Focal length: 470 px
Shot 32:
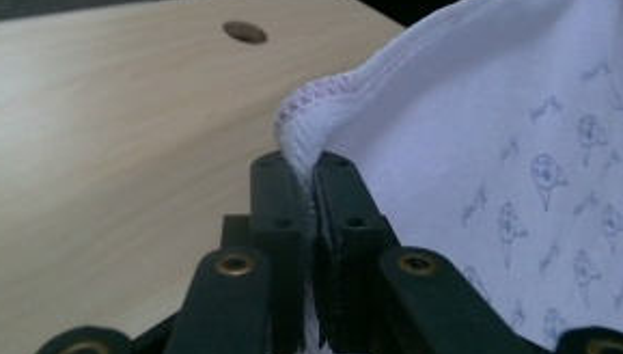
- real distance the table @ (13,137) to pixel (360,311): 28 centimetres
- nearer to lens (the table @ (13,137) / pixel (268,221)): pixel (268,221)
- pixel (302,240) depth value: 8 centimetres
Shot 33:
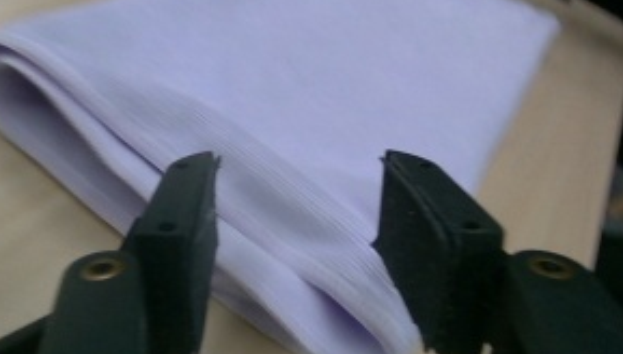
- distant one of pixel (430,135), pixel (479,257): pixel (430,135)
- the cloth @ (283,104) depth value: 24 centimetres
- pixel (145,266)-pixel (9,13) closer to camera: pixel (145,266)
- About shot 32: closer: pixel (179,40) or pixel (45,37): pixel (45,37)
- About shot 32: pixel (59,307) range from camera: 21 centimetres
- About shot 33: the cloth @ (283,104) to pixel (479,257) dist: 17 centimetres
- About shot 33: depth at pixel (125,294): 6 centimetres
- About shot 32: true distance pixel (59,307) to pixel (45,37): 25 centimetres
